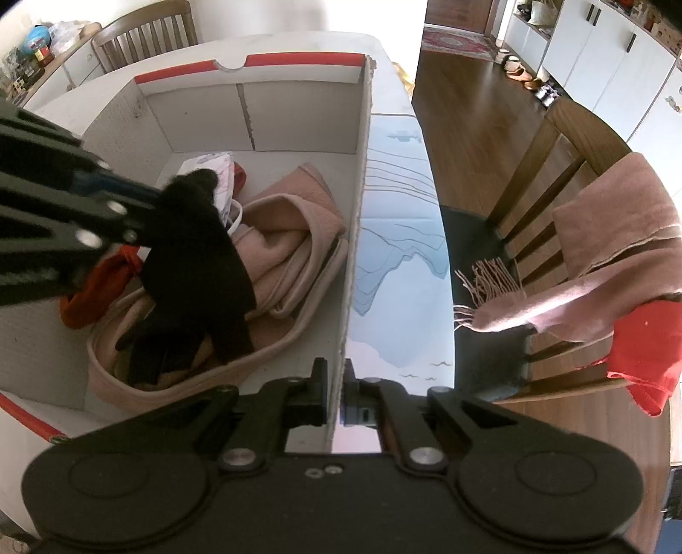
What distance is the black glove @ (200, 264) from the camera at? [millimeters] 154 millimeters.
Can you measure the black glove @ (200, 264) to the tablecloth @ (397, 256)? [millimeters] 144 millimeters.
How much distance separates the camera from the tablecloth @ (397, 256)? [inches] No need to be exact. 9 inches.
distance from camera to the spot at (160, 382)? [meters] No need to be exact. 0.17 meters.
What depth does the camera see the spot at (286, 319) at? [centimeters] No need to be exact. 19 centimeters.
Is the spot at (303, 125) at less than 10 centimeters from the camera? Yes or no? No.
